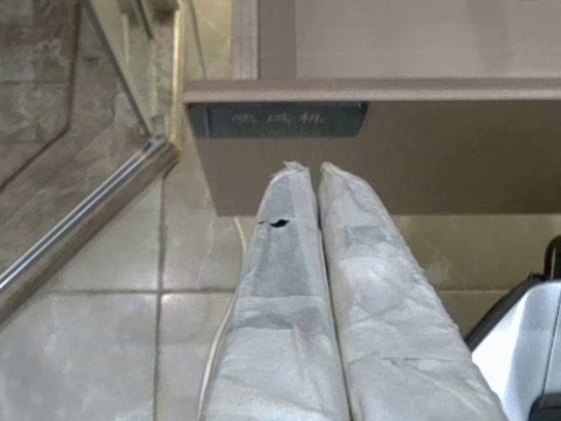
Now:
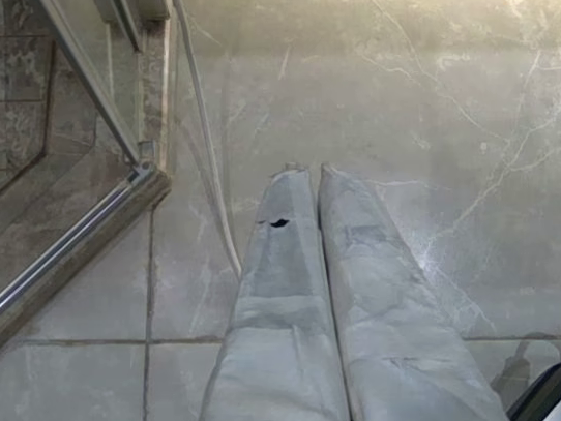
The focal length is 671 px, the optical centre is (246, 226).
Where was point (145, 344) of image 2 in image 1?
[157, 294]
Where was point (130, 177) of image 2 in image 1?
[145, 147]
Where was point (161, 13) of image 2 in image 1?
[172, 5]
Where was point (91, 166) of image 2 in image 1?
[110, 138]
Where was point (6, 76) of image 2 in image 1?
[35, 60]
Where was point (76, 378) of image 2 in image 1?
[96, 322]
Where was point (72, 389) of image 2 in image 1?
[94, 332]
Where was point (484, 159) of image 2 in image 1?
hidden
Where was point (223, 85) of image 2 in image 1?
[225, 70]
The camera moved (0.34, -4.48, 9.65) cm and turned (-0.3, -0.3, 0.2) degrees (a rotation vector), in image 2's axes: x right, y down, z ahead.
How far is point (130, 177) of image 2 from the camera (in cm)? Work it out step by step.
Same point in image 1: (145, 147)
Lens distortion: small
Corrected for the turn = (145, 147) rotated by (0.3, 0.3, -0.2) degrees = (148, 144)
Parallax in y = 144 − 177 = -33 px
Pixels from centre = 144 − 226 = -82 px
Depth = (focal length × move down − pixels from centre × move ahead) ÷ parallax = (671 × (-4.48) − (-82) × 9.65) ÷ (-33) = (-3006.08 − (-791.3)) ÷ (-33) = -2214.78 ÷ (-33) = 67.1 cm
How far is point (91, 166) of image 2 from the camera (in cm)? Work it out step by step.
Same point in image 1: (110, 138)
Lens distortion: small
Corrected for the turn = (110, 138) rotated by (0.3, 0.3, -0.2) degrees = (113, 135)
Parallax in y = 135 − 166 = -31 px
Pixels from centre = 135 − 226 = -91 px
Depth = (focal length × move down − pixels from centre × move ahead) ÷ parallax = (671 × (-4.48) − (-91) × 9.65) ÷ (-31) = (-3006.08 − (-878.15)) ÷ (-31) = -2127.93 ÷ (-31) = 68.6 cm
